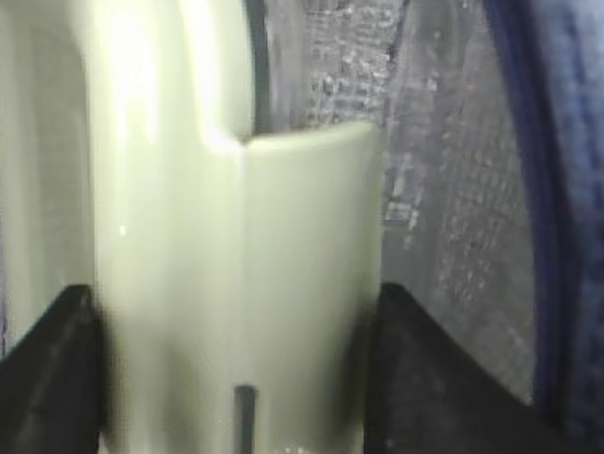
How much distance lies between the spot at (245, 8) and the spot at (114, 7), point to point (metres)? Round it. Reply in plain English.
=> The straight-line distance between the spot at (245, 8) and the spot at (114, 7) is 0.02 m.
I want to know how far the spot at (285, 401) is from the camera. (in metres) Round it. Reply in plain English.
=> The distance from the camera to the spot at (285, 401) comes out to 0.10 m.
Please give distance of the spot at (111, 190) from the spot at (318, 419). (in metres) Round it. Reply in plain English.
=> The spot at (318, 419) lies at a distance from the spot at (111, 190) of about 0.04 m.
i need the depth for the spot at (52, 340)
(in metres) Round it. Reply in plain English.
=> From the viewpoint of this photo, the spot at (52, 340) is 0.10 m away.
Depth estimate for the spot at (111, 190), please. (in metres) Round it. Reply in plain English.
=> Looking through the camera, the spot at (111, 190) is about 0.10 m away.
